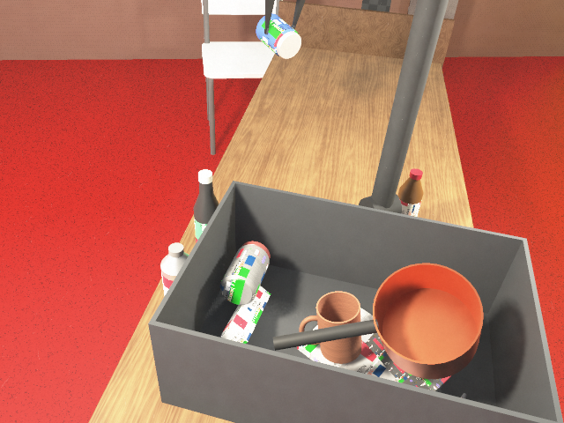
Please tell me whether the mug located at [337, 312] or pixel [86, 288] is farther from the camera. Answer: pixel [86, 288]
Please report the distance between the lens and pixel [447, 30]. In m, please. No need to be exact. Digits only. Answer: 2.16
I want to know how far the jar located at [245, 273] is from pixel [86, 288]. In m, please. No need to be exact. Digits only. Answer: 1.16
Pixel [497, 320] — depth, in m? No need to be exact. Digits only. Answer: 1.02
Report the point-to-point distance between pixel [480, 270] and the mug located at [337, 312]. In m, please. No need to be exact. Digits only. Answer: 0.32
